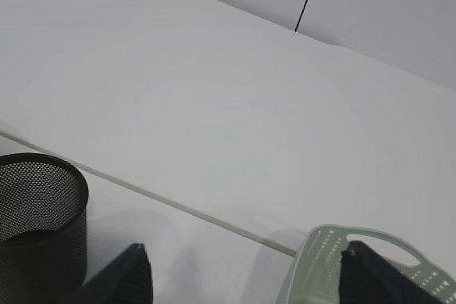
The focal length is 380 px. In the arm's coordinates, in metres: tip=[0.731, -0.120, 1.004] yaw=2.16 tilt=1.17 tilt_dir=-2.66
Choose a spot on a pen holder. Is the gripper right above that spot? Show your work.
Pen holder: at (36, 227)
Where the gripper would land: below the picture
Offset right in the picture ≈ -0.130 m
Offset up in the picture ≈ 0.137 m
Picture right, in the arm's axes = (cos(yaw), sin(yaw)) = (cos(2.16), sin(2.16)) = (-0.556, 0.831)
Picture up, in the arm's axes = (-sin(yaw), cos(yaw)) = (-0.831, -0.556)
Move = offset right * picture right + offset up * picture up = -0.130 * (-0.556, 0.831) + 0.137 * (-0.831, -0.556) = (-0.042, -0.184) m
Goal = tip + move = (0.731, -0.120) + (-0.042, -0.184) = (0.689, -0.304) m
Length of the move = sqrt((-0.042)^2 + (-0.184)^2) = 0.189 m
Lined up (within 0.02 m)? 0.189 >= 0.02, so no
